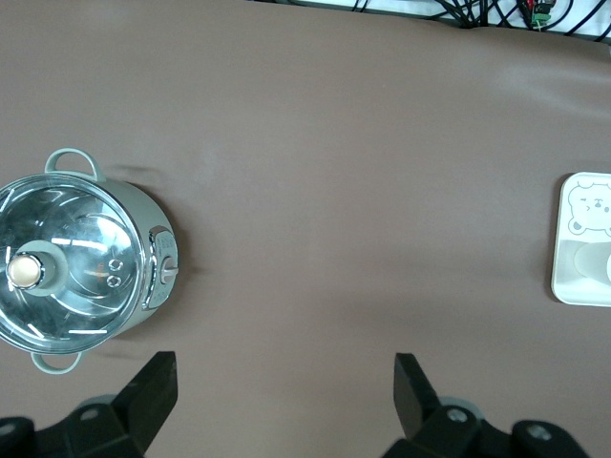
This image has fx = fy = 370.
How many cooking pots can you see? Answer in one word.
One
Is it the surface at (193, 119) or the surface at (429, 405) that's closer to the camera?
The surface at (429, 405)
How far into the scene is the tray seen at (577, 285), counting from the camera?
About 621 mm
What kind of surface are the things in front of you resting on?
A plain, smooth brownish-grey surface
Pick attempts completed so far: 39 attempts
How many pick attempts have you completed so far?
I have completed 39 pick attempts so far.
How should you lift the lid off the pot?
Grip its central knob gently
